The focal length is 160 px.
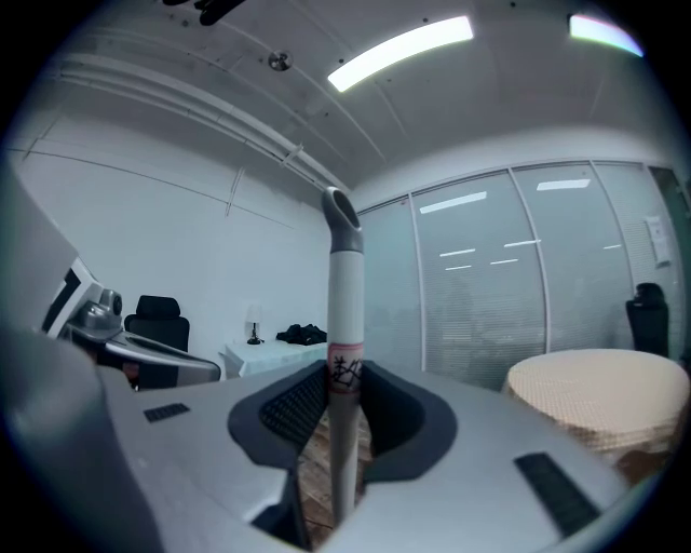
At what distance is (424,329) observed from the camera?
1.402 meters

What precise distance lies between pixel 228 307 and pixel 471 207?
8.064ft

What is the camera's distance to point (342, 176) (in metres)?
2.333

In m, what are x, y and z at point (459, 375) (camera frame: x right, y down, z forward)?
(0.981, 0.848, 1.141)

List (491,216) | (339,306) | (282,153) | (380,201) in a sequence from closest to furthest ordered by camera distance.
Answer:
(339,306), (491,216), (282,153), (380,201)

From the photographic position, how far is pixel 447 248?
137.1cm

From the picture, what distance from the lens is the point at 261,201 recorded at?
166.5 cm

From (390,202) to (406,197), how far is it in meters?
0.202

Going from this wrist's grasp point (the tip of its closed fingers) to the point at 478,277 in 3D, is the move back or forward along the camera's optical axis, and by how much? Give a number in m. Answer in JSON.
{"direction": "forward", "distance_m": 1.071}

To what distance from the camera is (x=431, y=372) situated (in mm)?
1297

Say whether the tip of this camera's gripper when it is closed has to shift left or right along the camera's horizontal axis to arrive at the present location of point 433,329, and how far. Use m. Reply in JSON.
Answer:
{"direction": "right", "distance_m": 0.793}

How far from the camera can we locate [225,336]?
1.236 m

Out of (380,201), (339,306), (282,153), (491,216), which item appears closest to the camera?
(339,306)

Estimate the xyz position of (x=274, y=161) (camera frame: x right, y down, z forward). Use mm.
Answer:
(-979, -1579, 1806)

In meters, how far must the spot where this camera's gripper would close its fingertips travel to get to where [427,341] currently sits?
1.564

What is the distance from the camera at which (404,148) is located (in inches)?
67.68

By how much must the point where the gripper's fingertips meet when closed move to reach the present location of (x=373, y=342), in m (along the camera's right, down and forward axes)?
(0.284, 0.648, 1.591)

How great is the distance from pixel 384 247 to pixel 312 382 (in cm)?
179.1

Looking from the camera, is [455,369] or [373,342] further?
[373,342]

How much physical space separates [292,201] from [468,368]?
270.6cm

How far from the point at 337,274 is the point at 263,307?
5.737ft

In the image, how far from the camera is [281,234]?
184.6 cm

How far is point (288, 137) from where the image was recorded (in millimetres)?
1638

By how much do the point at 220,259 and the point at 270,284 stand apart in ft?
1.867

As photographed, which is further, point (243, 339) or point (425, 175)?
point (425, 175)

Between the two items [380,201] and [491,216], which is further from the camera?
[380,201]

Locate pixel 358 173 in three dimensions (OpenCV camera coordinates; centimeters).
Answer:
(16.7, -154.3, 213.8)
